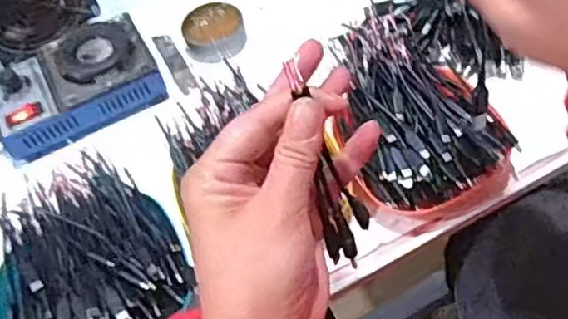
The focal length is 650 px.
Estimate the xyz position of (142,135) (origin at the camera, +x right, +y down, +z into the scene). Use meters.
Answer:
(-0.120, -0.022, 0.574)

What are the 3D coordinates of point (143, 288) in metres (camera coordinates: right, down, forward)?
(-0.099, 0.092, 0.493)

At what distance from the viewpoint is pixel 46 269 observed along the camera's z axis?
0.507m

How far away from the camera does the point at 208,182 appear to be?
0.306 metres

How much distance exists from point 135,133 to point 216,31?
153 mm

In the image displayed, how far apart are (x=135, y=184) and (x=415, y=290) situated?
0.607 metres

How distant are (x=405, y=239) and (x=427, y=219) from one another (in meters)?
0.024

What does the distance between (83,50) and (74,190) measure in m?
0.148

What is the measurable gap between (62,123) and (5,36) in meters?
0.141

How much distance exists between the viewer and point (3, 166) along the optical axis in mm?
635

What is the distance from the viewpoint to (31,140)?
0.609 metres

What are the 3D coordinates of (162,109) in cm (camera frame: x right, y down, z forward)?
(-10.8, -4.7, 59.8)

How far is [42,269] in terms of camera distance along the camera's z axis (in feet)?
1.664

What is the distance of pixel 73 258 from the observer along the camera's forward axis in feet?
1.663

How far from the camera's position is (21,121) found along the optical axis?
0.605 m

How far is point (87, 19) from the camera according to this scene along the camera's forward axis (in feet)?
2.348

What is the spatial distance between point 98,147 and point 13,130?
0.095m

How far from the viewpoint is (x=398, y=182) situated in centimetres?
51.4
